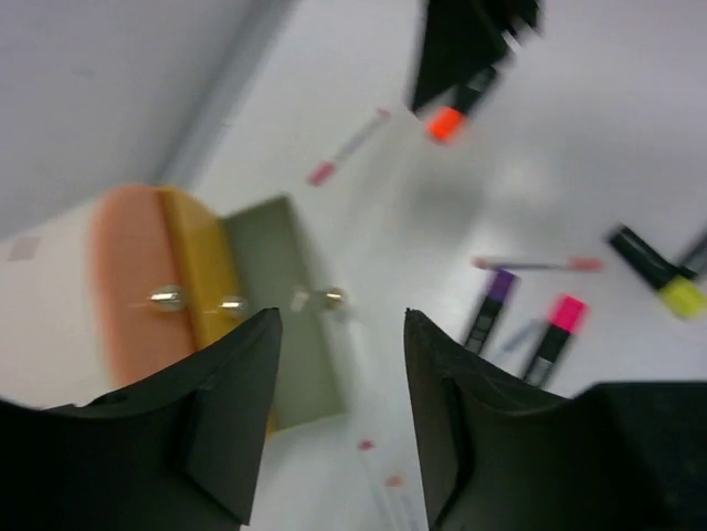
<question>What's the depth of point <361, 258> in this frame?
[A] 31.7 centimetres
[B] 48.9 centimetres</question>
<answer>B</answer>
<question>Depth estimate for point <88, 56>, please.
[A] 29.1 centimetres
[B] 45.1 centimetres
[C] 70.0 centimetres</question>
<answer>B</answer>
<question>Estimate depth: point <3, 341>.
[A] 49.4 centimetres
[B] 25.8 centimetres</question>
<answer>B</answer>
